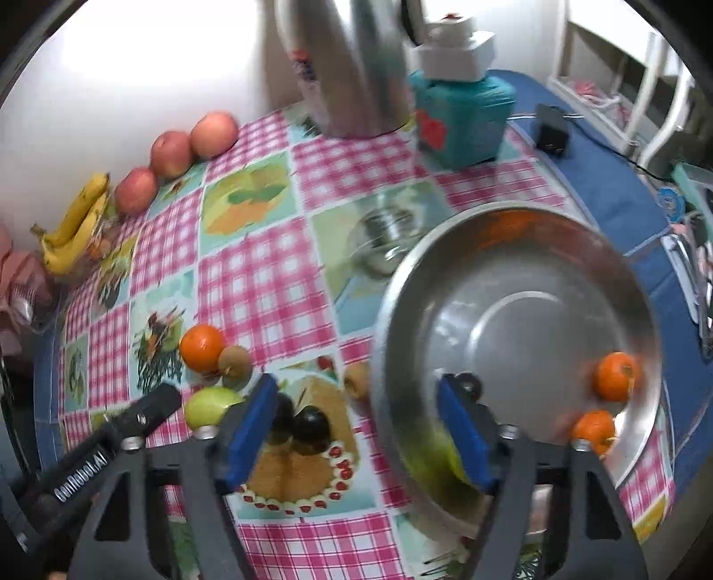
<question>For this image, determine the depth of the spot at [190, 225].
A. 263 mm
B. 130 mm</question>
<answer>A</answer>
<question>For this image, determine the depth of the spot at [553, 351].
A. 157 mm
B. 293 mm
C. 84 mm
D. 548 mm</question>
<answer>A</answer>
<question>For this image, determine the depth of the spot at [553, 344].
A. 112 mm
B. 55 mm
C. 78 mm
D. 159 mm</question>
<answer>D</answer>
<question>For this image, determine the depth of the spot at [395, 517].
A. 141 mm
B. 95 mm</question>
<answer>A</answer>
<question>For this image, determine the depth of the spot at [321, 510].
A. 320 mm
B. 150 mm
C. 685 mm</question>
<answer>B</answer>
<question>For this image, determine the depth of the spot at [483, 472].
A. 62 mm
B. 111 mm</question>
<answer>A</answer>
